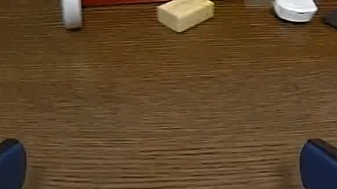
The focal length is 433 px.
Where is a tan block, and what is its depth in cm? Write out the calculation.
Position in the image: (184, 11)
Endpoints: (161, 23), (211, 1)
Apparent size = √((211 - 161)² + (23 - 1)²) = 55 px
True size ≈ 3.6 cm
Depth = focal length · true size / apparent size = 433 · 3.6 / 55 = 28.3 cm
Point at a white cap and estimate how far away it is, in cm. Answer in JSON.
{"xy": [294, 6], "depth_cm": 27.3}
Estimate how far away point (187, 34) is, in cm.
26.9
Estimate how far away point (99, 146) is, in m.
0.19
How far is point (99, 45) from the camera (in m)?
0.26
